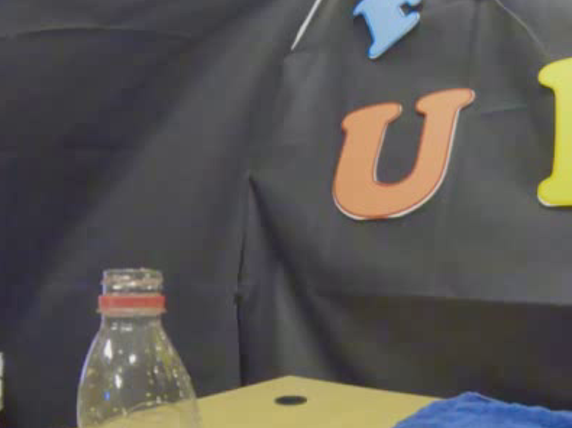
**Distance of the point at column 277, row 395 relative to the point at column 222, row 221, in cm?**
53.2 centimetres.

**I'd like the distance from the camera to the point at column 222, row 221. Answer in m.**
1.162 metres.

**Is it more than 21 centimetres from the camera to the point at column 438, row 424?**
Yes.

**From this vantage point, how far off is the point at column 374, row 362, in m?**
0.797 metres.

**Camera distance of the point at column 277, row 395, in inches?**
30.3 inches.

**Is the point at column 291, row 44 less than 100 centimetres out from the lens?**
No.

